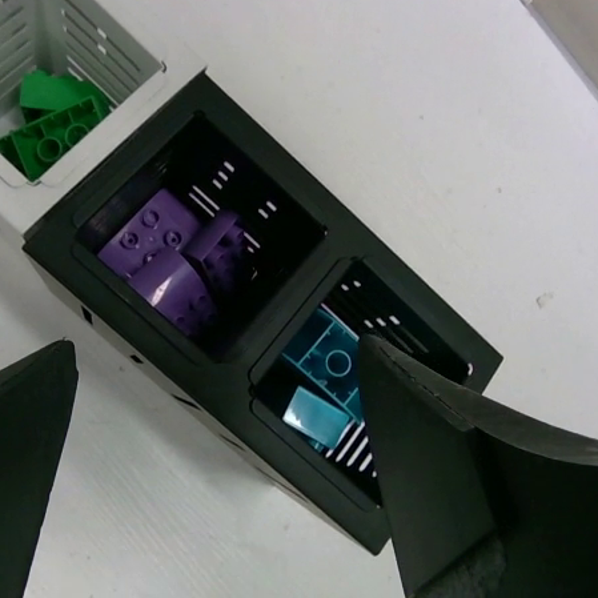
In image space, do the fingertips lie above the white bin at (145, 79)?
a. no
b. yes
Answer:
a. no
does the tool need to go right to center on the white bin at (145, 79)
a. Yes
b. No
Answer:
b. No
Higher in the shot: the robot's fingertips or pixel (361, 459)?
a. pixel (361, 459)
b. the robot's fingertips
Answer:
b. the robot's fingertips
